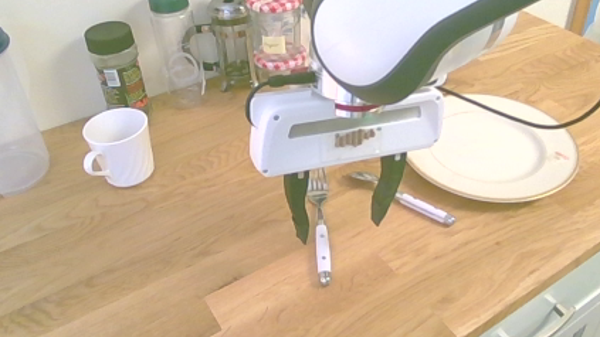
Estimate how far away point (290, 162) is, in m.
0.526
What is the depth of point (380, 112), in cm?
54.2
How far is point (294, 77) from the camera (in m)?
0.502
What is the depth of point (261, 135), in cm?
50.2
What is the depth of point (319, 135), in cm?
52.4
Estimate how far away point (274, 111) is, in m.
0.494
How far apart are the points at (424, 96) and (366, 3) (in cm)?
21.7
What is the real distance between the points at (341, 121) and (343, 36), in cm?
18.7
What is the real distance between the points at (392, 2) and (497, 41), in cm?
13.0
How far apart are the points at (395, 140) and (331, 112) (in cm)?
8.3
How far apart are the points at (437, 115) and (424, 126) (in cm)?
1.7
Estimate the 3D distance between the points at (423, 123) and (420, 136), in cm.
1.5
